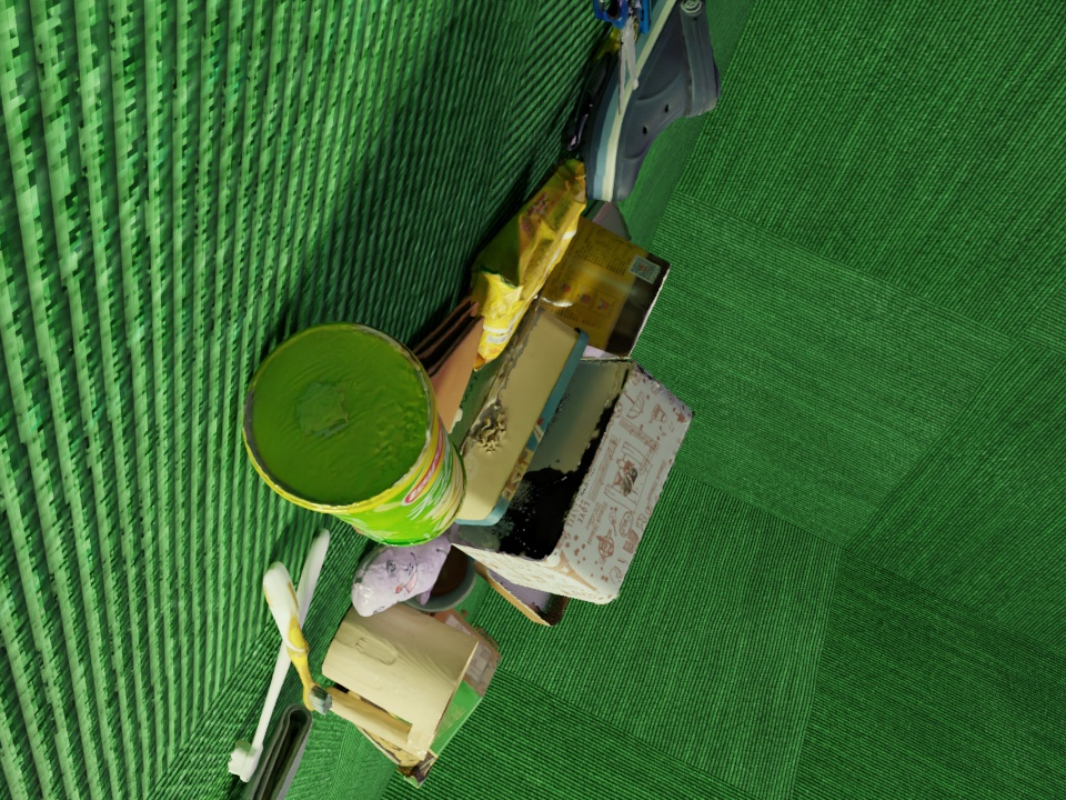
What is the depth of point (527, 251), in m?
0.681
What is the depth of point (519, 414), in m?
0.747
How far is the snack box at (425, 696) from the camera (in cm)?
92.3
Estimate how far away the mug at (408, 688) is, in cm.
83.9
